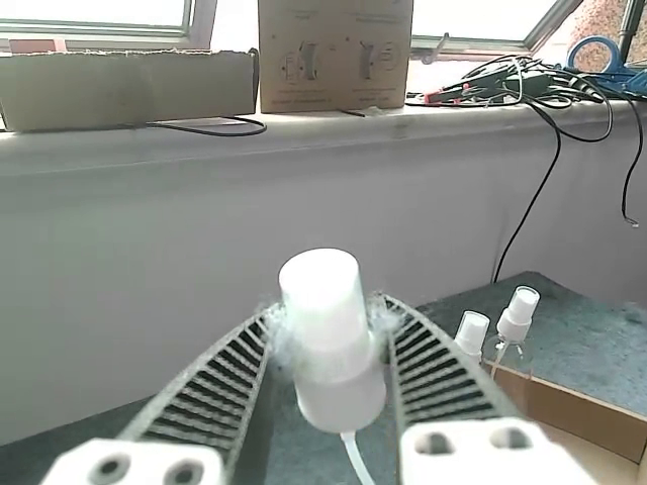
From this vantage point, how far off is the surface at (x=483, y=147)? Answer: 60.7 centimetres
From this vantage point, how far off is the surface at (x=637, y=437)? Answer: 37.6 centimetres
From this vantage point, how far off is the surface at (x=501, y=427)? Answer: 7.8 centimetres
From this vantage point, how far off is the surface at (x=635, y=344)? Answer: 54.8 centimetres
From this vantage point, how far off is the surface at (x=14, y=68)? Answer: 30.8 centimetres
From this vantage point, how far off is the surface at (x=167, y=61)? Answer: 34.7 centimetres
